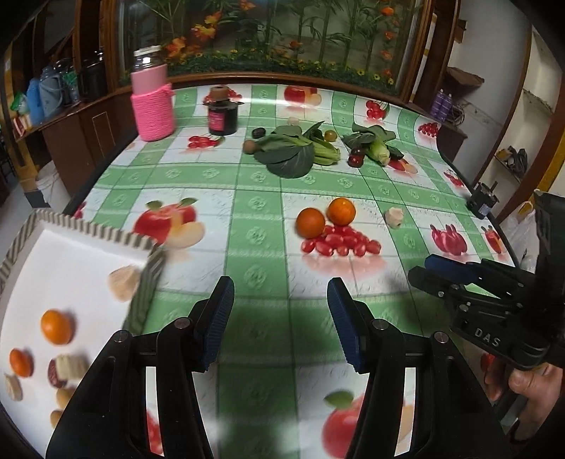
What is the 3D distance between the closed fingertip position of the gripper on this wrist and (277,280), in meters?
0.068

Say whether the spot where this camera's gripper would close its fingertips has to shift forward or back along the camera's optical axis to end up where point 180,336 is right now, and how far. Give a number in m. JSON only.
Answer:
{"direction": "back", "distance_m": 0.063}

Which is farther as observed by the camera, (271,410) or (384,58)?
(384,58)

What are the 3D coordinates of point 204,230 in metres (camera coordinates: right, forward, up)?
(-0.081, 0.224, 0.000)

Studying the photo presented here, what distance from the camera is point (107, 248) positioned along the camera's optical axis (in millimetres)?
172

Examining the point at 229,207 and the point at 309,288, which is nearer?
the point at 309,288

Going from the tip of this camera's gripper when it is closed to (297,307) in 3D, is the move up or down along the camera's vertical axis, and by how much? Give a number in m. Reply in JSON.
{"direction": "down", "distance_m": 0.033}

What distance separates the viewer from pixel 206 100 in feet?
1.440

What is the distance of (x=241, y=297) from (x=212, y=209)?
0.114 meters

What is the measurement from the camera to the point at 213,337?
0.255ft

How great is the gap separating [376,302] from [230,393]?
156 mm

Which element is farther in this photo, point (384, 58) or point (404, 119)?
point (384, 58)

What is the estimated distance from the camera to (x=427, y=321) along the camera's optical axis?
0.178 m

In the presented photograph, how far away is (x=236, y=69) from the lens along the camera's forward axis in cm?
92.6

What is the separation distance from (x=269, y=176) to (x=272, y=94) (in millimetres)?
286

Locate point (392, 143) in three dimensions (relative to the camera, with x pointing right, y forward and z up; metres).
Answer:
(0.280, 0.461, 0.219)

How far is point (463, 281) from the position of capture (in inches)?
5.69

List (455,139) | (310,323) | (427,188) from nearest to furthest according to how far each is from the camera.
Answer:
(310,323) → (427,188) → (455,139)

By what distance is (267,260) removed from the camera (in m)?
0.210

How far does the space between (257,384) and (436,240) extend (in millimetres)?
294

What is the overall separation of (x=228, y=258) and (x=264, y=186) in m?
0.117

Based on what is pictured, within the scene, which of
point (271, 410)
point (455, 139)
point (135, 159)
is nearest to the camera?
point (271, 410)

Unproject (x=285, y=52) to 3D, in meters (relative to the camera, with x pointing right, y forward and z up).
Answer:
(0.030, 0.897, 0.979)

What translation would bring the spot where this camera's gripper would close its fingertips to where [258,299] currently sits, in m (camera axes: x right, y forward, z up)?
(-0.019, 0.052, -0.025)

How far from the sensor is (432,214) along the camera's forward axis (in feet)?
0.977

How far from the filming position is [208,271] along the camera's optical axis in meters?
0.194

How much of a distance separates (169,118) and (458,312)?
482 millimetres
